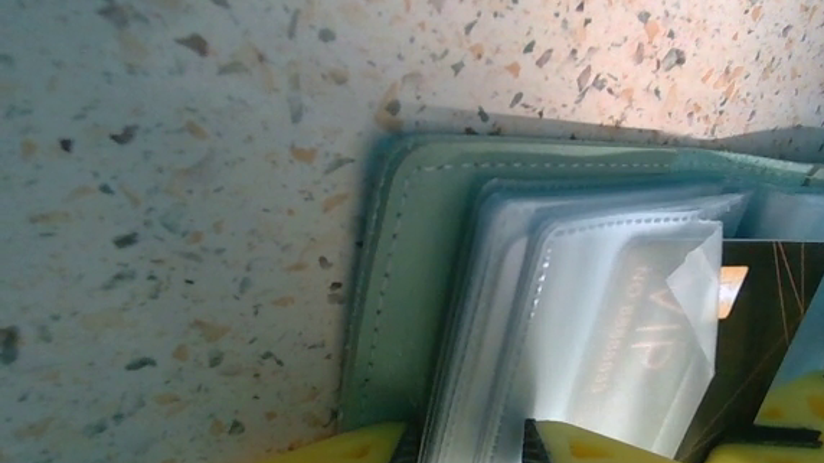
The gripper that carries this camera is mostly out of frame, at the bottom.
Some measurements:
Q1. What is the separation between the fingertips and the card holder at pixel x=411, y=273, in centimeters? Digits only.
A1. 3.5

